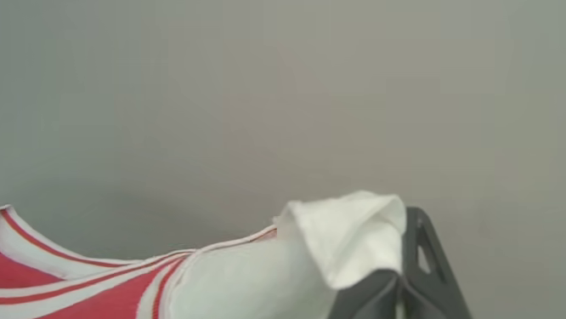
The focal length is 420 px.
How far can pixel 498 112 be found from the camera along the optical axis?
26.6cm

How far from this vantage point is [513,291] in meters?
0.343

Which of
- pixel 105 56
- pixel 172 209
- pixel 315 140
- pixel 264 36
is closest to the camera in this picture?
pixel 264 36

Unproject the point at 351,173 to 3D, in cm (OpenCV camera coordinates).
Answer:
(5.6, 1.1, 34.0)

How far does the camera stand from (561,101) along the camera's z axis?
244mm

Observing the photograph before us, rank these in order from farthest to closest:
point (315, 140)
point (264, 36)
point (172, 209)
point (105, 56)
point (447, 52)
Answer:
point (172, 209) → point (105, 56) → point (315, 140) → point (264, 36) → point (447, 52)

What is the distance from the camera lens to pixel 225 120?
14.11 inches

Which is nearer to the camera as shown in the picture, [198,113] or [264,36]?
[264,36]

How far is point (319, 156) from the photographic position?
0.344 meters

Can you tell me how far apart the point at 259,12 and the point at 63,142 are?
0.252 m

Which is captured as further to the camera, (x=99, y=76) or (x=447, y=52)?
(x=99, y=76)

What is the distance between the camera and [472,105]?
10.63 inches

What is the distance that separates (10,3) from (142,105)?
0.119m

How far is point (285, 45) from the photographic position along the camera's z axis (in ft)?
0.993

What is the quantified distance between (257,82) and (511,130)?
0.190 metres

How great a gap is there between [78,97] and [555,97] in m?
0.381

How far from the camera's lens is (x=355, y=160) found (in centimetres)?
33.1

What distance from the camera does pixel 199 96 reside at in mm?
355

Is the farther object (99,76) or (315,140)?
(99,76)

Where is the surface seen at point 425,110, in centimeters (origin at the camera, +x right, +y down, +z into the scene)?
(10.0, -3.6, 28.6)

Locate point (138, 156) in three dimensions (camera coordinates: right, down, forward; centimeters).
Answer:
(-12.7, -0.2, 41.8)

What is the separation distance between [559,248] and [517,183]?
0.253ft

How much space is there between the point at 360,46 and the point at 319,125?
0.072 meters
